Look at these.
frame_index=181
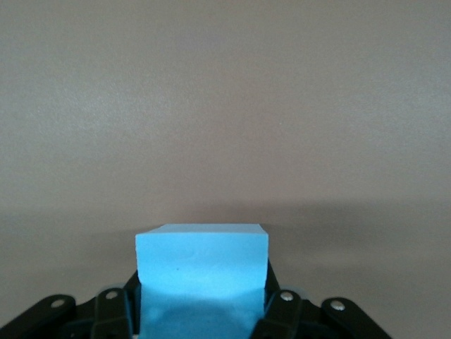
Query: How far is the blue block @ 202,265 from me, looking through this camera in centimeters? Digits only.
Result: 11.9
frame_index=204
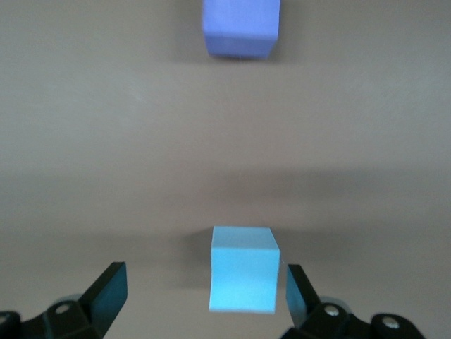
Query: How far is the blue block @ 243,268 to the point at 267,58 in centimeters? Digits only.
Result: 20.3
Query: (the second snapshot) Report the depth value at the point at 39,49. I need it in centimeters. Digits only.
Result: 26.5
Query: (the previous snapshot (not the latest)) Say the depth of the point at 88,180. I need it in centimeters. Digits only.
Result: 18.5
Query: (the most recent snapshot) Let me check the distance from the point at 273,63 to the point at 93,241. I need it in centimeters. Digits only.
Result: 26.7
